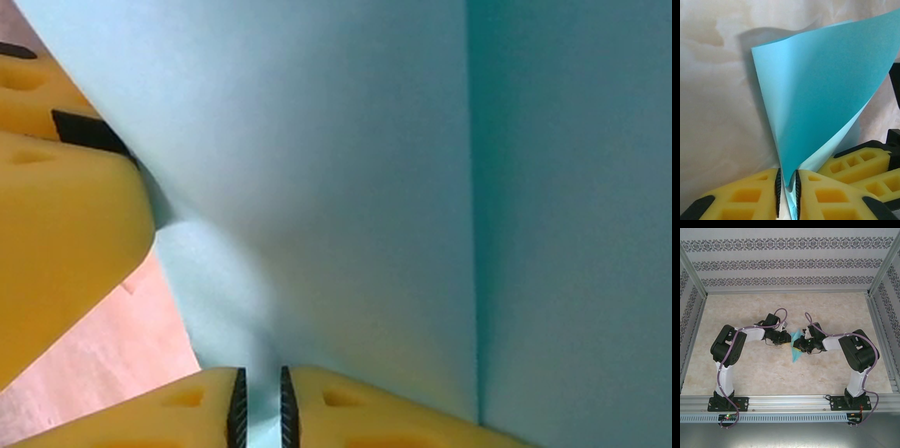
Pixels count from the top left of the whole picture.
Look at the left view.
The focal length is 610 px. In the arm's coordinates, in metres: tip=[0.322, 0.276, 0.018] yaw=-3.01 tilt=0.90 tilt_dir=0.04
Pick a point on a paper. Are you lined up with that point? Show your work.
Paper: at (386, 97)
Going straight down, the gripper lands at: (284, 385)
Offset right in the image ≈ 0.018 m
Offset up in the image ≈ 0.050 m
Image right, in the arm's axes = (cos(yaw), sin(yaw)) = (cos(-3.01), sin(-3.01)) = (-0.991, -0.131)
Image up, in the arm's axes = (-sin(yaw), cos(yaw)) = (0.131, -0.991)
Move = offset right × image right + offset up × image up = 0.018 × (-0.991, -0.131) + 0.050 × (0.131, -0.991) = (-0.011, -0.052) m
New position = tip + move = (0.322, 0.276) + (-0.011, -0.052) = (0.311, 0.224) m
Distance to move = √((-0.011)² + (-0.052)²) = 0.053 m
Lined up (within 0.02 m)? 0.053 ≥ 0.02, so no
